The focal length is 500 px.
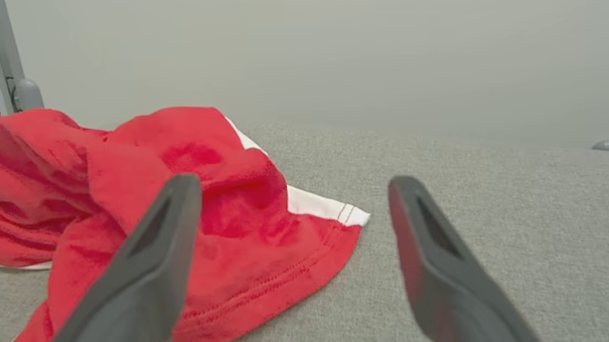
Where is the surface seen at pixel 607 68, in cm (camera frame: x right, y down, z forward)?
(40.1, -13.5, 63.6)

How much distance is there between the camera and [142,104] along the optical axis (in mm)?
839

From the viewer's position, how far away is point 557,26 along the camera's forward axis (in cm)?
62.3

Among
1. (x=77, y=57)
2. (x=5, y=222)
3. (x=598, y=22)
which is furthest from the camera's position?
(x=77, y=57)

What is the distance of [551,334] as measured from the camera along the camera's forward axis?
24.1 centimetres

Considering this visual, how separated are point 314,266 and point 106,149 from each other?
12.6 cm

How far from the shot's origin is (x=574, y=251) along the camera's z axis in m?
0.292

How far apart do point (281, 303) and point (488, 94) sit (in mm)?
545

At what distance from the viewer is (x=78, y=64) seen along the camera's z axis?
2.730ft

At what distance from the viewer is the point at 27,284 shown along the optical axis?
285mm

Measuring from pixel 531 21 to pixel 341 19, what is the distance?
251 mm

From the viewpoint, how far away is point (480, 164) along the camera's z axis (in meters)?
0.391

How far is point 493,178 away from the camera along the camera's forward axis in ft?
1.212

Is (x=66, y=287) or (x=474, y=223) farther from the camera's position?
(x=474, y=223)

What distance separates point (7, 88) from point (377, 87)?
2.415 feet

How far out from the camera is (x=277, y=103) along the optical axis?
30.69 inches

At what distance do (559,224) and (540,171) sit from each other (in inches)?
2.88

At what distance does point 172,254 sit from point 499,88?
68.0 centimetres

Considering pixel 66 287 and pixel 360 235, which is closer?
pixel 66 287

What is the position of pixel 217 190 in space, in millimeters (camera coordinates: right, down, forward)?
(-51, 12, 288)

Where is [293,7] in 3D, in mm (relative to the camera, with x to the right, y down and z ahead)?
(-16, -233, 693)

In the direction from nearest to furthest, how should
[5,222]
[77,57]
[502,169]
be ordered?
[5,222]
[502,169]
[77,57]

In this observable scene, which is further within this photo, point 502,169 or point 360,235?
point 502,169
